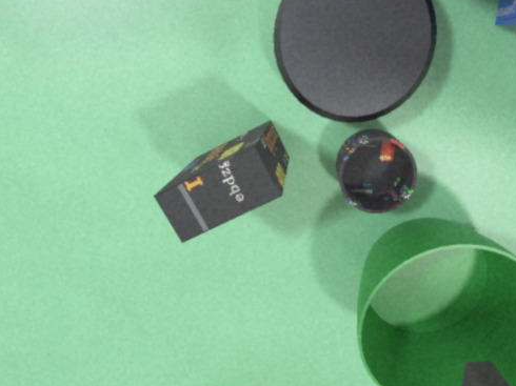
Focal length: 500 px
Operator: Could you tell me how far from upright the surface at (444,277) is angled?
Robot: 90 deg.
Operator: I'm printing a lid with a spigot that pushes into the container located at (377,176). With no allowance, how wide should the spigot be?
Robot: 4.0 centimetres.
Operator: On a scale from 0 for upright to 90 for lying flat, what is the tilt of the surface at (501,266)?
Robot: 9 deg.
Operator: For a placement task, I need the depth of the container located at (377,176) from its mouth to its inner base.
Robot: 2.9 centimetres.
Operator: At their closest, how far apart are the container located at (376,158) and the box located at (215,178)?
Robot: 2.9 centimetres.
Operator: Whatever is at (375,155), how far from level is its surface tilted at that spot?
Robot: 0 deg.
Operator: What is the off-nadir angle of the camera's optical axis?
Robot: 16 deg.
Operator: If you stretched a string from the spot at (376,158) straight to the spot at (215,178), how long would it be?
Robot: 12.2 centimetres.
